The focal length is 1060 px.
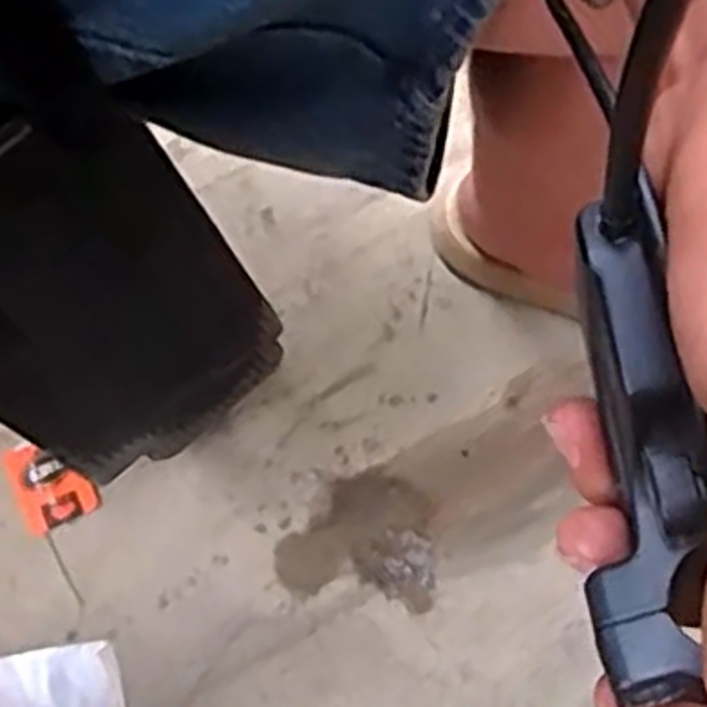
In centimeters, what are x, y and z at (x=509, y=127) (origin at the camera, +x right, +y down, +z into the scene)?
(7.4, -10.5, 49.9)

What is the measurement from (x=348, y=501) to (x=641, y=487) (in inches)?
22.37

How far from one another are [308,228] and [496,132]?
321 millimetres

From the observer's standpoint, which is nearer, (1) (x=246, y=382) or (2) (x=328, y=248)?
(1) (x=246, y=382)

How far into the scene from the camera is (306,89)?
42.1cm

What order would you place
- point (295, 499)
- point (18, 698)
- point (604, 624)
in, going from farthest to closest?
1. point (295, 499)
2. point (18, 698)
3. point (604, 624)

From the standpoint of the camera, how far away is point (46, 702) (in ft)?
2.192

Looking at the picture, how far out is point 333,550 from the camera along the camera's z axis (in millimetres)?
741

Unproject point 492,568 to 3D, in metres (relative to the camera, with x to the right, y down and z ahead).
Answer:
(0.097, 0.150, 0.721)

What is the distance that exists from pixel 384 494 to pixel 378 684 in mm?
131

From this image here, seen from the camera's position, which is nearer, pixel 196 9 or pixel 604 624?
pixel 604 624

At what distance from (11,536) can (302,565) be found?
8.00 inches

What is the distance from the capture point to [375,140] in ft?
1.388

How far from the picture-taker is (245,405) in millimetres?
780

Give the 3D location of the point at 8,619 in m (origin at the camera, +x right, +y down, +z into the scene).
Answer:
(-0.232, 0.183, 0.753)

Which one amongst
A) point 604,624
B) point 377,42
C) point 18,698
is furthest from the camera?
point 18,698

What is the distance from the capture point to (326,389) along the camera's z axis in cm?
78.2

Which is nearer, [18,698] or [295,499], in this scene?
[18,698]

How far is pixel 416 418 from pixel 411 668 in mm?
177

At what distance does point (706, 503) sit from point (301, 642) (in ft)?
1.890

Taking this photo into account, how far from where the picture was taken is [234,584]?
2.442 feet

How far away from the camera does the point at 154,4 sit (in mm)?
393

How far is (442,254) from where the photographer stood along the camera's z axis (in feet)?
2.620
